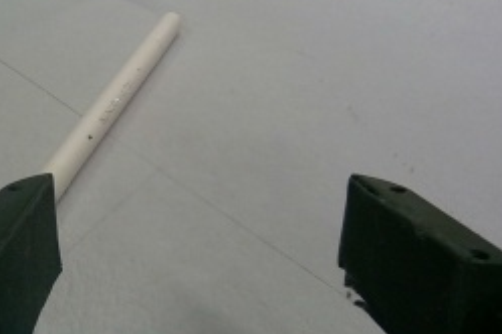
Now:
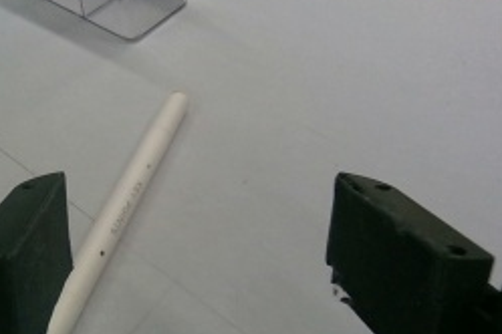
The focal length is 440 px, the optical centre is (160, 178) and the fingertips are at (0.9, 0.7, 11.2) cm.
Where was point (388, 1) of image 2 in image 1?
out of view
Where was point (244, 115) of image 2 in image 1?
[235, 37]
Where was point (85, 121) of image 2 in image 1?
[81, 38]
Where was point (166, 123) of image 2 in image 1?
[159, 36]
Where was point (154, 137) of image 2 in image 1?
[146, 47]
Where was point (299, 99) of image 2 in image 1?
[289, 27]
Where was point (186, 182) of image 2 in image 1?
[175, 88]
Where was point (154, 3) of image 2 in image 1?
out of view
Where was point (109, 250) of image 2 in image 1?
[98, 136]
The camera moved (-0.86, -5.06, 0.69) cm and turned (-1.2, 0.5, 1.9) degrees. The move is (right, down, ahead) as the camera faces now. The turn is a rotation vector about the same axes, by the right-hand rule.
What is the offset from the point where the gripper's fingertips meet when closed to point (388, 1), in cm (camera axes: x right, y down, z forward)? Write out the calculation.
Same point in image 1: out of view, so can't triangulate
Estimated depth ~ 29.2 cm
Right of the camera ~ 15.3 cm
Down from the camera ~ -11.9 cm
Offset = (right, down, depth) - fingertips = (15.3, -11.9, 29.2) - (0.9, 0.7, 11.2) = (14.4, -12.6, 18.0) cm
Would closing now pinch that exact spot? no
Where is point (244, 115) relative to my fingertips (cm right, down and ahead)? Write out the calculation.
Same point in image 1: (235, 37)
Lens distortion: small
With the camera's turn undone = (235, 37) rotated by (1.2, -0.5, -1.9) degrees = (227, 25)
Parallax in y = 25 - 115 = -90 px
Pixels from centre = 25 - 178 = -153 px
Depth = (focal length * move down - pixels from centre * move ahead) / parallax = (440 * (-5.06) - (-153) * 0.69) / (-90) = (-2226.4 - (-105.57)) / (-90) = -2120.83 / (-90) = 23.6 cm
Right of the camera = (x - centre x) * depth / focal length = (244 - 160) * 23.6 / 440 = 4.5 cm
Down from the camera = (y - centre y) * depth / focal length = (115 - 178) * 23.6 / 440 = -3.4 cm
Offset = (right, down, depth) - fingertips = (4.5, -3.4, 23.6) - (0.9, 0.7, 11.2) = (3.6, -4.1, 12.4) cm
Would closing now pinch that exact spot? no
